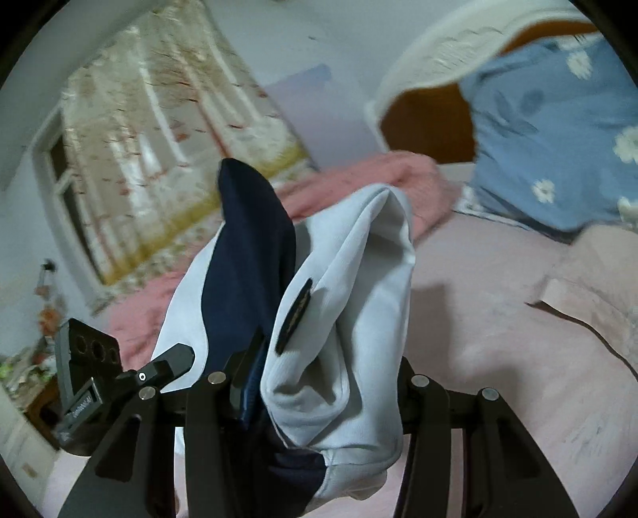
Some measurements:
For this image, determine the depth of the pale pink bedsheet at (498, 338). Measure in centimetres. 22.7
What is the distance between the camera and the wooden headboard at (426, 120), in centimetres? 72.3
The surface at (161, 307) from the wooden headboard at (426, 120), distance, in centimetres? 117.8
